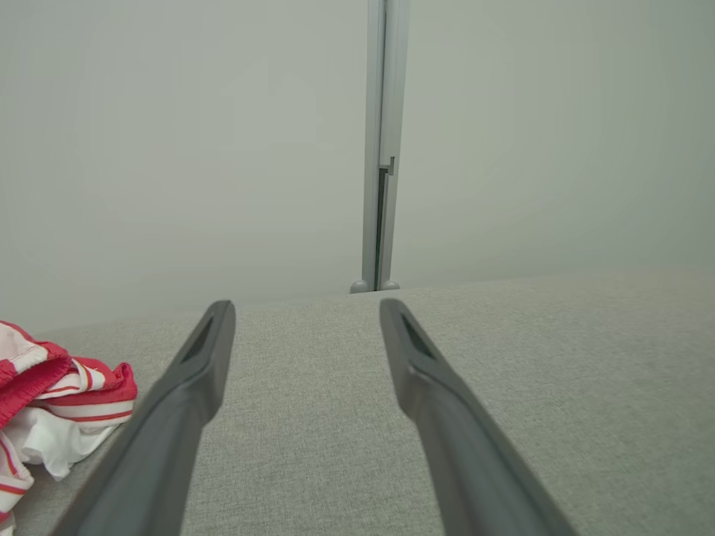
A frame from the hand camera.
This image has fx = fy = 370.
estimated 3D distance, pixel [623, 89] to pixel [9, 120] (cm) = 114.0
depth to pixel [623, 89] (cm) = 77.7
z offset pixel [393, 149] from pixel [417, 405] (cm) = 64.2
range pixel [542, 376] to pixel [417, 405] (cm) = 28.8
